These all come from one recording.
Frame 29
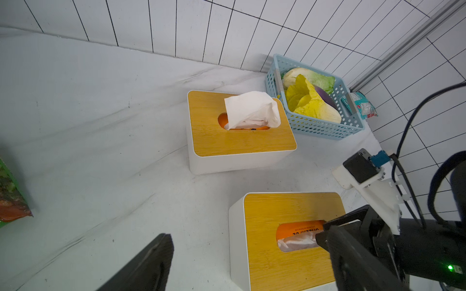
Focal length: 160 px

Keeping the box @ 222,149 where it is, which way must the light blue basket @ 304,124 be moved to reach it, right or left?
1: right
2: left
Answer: 2
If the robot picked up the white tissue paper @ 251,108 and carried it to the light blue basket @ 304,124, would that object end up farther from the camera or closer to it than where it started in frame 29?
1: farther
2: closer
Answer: 1
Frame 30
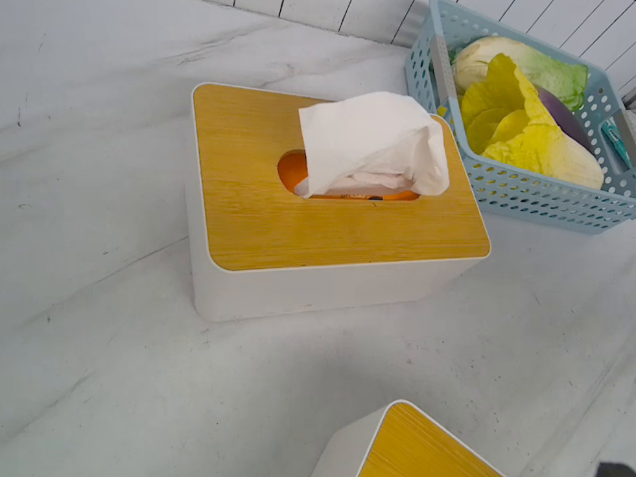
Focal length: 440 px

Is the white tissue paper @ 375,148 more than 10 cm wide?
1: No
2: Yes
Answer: 1
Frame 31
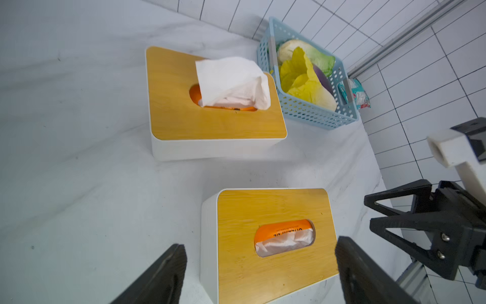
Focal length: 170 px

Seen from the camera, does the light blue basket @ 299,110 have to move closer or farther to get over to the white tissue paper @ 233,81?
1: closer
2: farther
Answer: 1
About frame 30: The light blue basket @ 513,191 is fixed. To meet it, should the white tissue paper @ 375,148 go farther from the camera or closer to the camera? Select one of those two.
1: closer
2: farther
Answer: 2
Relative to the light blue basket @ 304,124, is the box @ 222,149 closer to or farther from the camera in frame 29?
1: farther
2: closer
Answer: 2
